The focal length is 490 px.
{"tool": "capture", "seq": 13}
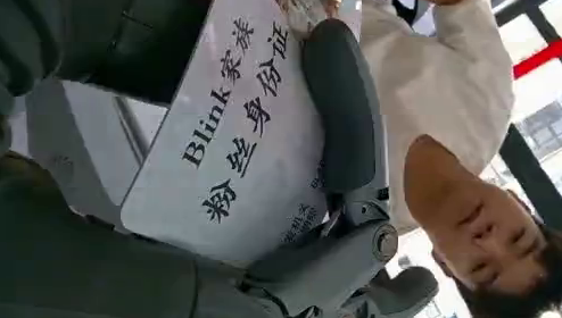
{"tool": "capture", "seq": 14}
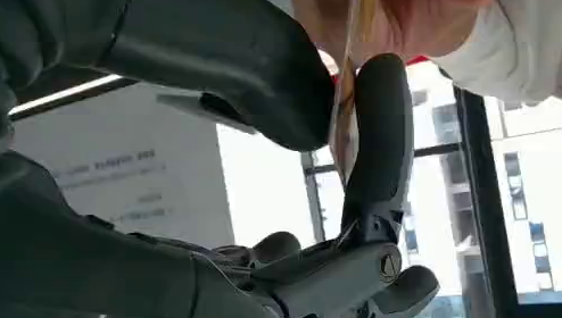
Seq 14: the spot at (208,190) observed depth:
329 centimeters.
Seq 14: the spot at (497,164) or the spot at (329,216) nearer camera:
The spot at (497,164).
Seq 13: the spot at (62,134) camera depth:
138 centimeters.
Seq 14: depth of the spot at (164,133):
346 centimeters.
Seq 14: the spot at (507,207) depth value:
338 centimeters.
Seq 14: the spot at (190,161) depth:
336 centimeters.
